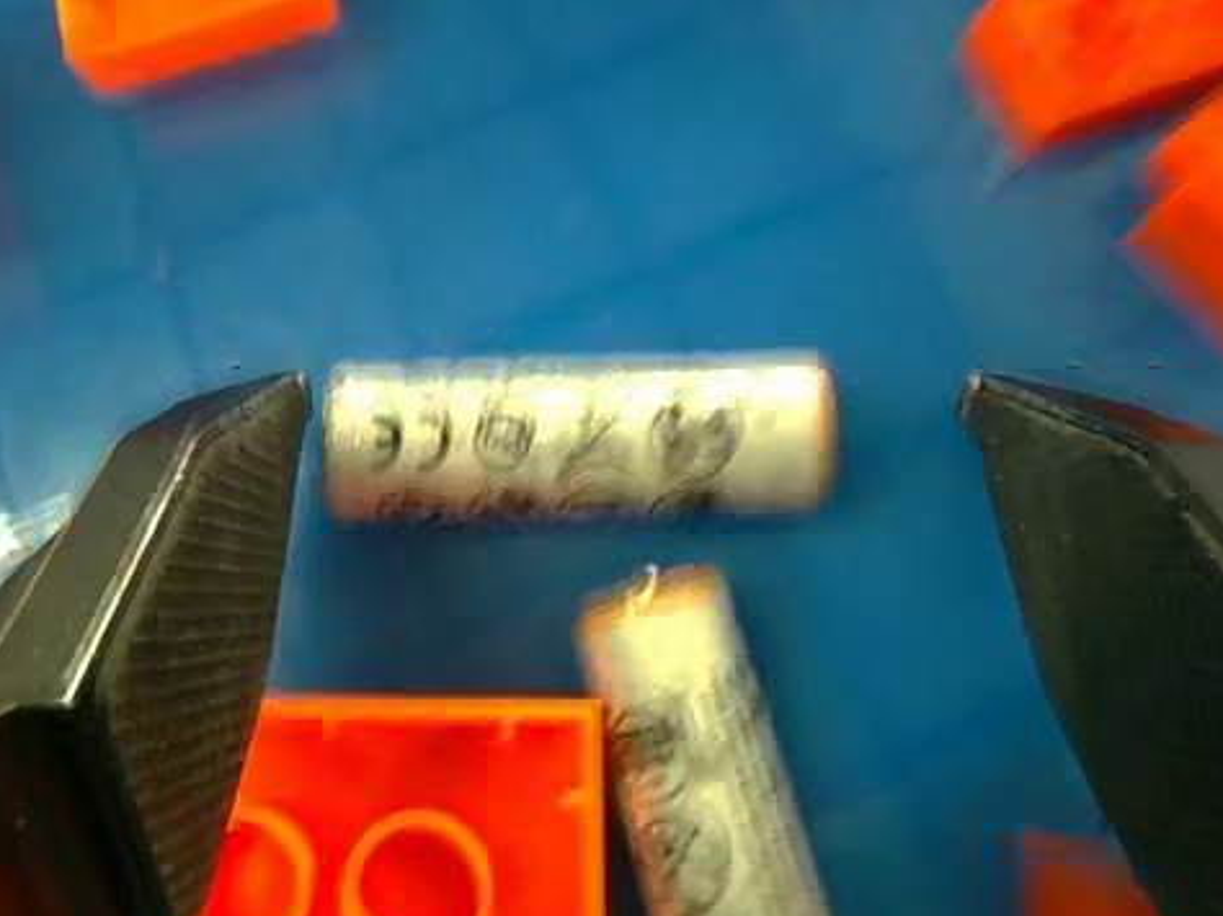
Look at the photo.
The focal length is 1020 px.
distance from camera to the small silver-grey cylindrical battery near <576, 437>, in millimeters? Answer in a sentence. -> The depth of the small silver-grey cylindrical battery near <576, 437> is 103 millimeters.
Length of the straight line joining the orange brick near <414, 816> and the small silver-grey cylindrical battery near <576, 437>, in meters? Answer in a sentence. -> A string stretched from the orange brick near <414, 816> to the small silver-grey cylindrical battery near <576, 437> would measure 0.038 meters.
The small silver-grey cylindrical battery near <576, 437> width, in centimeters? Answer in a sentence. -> The real-world width of the small silver-grey cylindrical battery near <576, 437> is close to 1.6 centimeters.
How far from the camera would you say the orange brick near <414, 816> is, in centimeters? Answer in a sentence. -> Relative to the camera, the orange brick near <414, 816> sits at a depth of 9.0 centimeters.
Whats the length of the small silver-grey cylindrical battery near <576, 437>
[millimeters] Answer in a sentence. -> Tip to tip, the small silver-grey cylindrical battery near <576, 437> measures about 52 millimeters.
